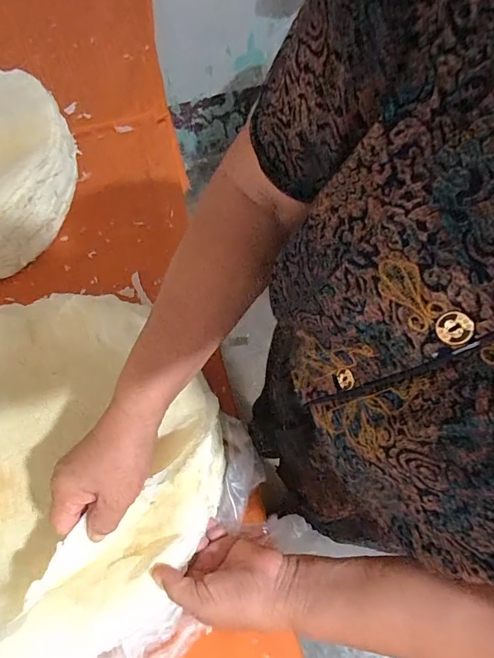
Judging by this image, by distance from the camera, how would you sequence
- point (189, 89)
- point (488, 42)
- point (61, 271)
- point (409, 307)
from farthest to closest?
point (189, 89) → point (61, 271) → point (409, 307) → point (488, 42)

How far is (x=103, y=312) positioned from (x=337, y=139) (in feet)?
0.911

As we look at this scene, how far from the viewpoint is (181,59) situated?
115.3 cm

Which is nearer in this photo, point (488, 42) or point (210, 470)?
point (488, 42)

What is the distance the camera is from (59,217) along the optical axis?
528 mm

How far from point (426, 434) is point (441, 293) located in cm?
7.2

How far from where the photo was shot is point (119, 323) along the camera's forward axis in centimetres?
41.3

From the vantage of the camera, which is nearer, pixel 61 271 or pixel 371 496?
pixel 371 496

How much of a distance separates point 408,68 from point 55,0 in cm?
87.0

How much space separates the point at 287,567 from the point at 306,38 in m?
0.327

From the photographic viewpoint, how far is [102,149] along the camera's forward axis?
621 mm

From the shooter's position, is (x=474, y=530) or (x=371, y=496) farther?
(x=371, y=496)

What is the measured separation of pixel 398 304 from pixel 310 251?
2.76 inches

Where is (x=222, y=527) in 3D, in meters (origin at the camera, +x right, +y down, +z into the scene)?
(-0.026, 0.188, 0.345)

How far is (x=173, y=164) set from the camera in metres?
0.658

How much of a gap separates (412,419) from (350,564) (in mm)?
137

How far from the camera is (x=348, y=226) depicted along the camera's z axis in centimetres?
23.1

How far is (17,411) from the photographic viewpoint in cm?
36.0

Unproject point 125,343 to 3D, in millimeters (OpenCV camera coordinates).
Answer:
(-134, 20, 408)

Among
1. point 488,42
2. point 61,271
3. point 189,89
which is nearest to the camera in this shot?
point 488,42

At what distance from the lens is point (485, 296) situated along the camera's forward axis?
0.182 m

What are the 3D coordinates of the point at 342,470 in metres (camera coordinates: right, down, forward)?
(0.060, 0.099, 0.270)

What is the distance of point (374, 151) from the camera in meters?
0.212
